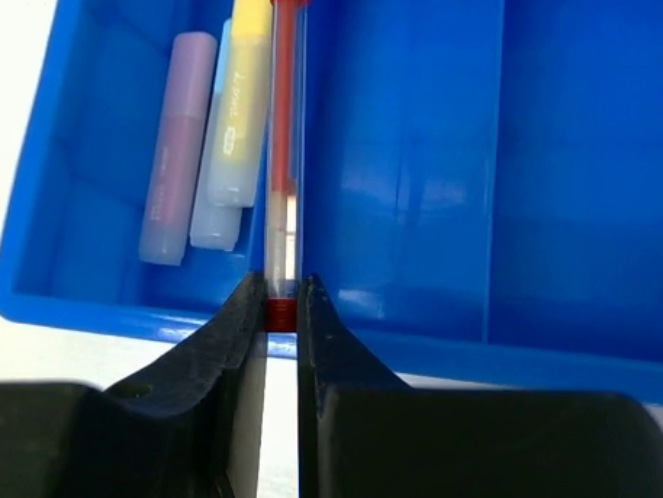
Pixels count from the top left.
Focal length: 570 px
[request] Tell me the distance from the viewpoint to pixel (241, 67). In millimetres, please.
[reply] 248 millimetres.
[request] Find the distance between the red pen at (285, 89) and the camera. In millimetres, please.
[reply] 134 millimetres or so.
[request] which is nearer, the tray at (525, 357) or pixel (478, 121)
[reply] The tray at (525, 357) is closer.
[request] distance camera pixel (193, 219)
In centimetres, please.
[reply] Looks like 25.8 centimetres.
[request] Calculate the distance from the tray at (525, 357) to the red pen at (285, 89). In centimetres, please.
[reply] It comes to 9.6 centimetres.
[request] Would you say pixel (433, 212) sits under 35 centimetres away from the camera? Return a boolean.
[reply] True
